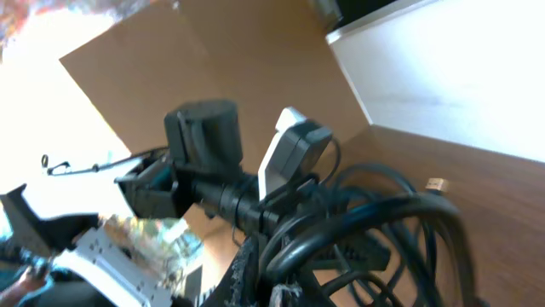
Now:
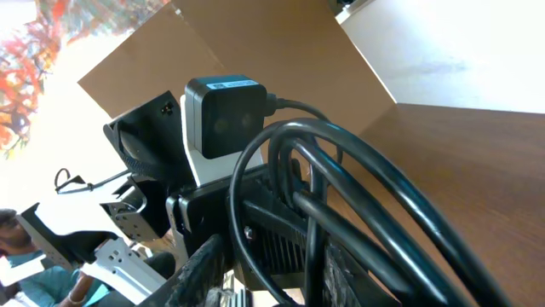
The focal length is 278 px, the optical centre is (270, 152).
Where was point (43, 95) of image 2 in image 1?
[2, 64]
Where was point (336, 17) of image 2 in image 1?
[327, 36]
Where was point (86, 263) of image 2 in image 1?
[65, 251]
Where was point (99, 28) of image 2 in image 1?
[76, 2]
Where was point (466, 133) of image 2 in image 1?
[434, 161]
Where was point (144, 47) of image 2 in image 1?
[136, 35]
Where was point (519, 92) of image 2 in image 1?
[481, 131]
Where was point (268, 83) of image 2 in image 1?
[257, 89]
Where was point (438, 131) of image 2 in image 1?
[410, 156]
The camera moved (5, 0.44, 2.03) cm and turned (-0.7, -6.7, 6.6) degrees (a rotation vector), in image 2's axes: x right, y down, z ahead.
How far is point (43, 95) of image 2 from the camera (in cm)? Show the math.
Same point in image 1: (2, 64)
Lens distortion: small
Corrected for the turn = (2, 64) rotated by (0.7, 6.7, -6.6) degrees = (51, 96)
Disparity in x = 51 − 43 = 8 px, too small to triangulate
Estimated depth ≈ 247.0 cm
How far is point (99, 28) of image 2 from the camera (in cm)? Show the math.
Same point in image 1: (76, 2)
Lens distortion: small
Corrected for the turn = (76, 2) rotated by (0.7, 6.7, -6.6) degrees = (105, 29)
Disparity in x = 105 − 99 = 6 px, too small to triangulate
Estimated depth ≈ 241.3 cm
